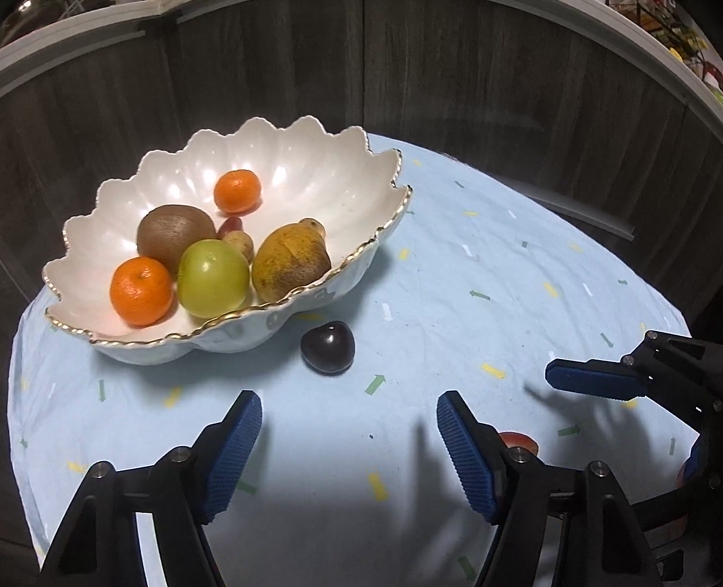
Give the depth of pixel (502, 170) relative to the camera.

~17.8 inches

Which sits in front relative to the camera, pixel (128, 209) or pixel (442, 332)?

pixel (442, 332)

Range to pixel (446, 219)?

~10.6 inches

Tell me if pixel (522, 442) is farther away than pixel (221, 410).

no

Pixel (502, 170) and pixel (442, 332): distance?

~16.0 inches

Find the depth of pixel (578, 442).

~5.1 inches

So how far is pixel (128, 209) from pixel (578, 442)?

~15.8 inches

